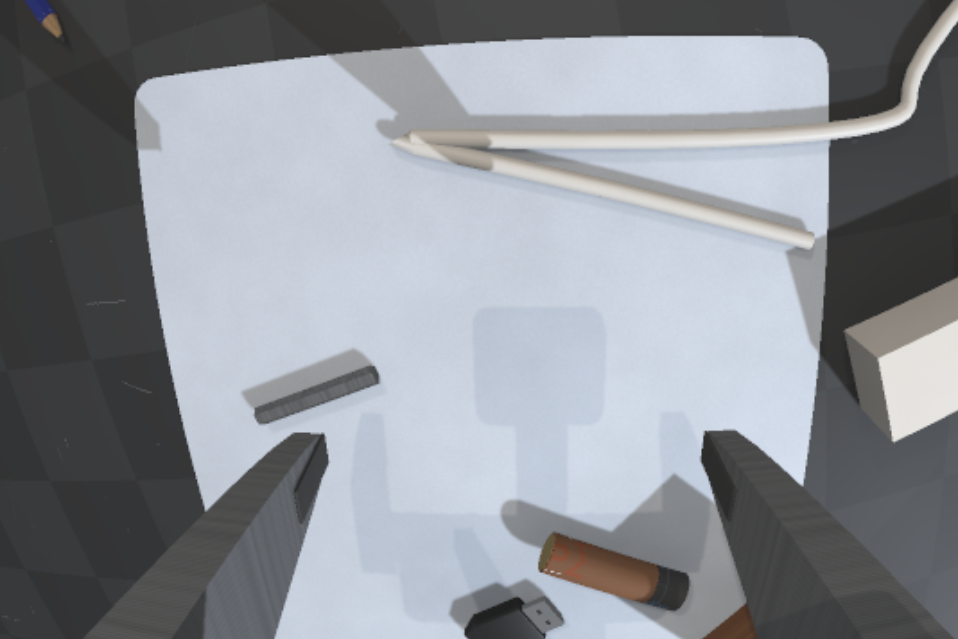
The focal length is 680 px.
The TCP, moving up or down in the tool frame to center on the block @ (951, 345), needs to go 0.8 cm up.
The approach depth from the fingertips to the plug is about 4.7 cm.
From the fingertips, the distance to the driver bit comes to 8.3 cm.
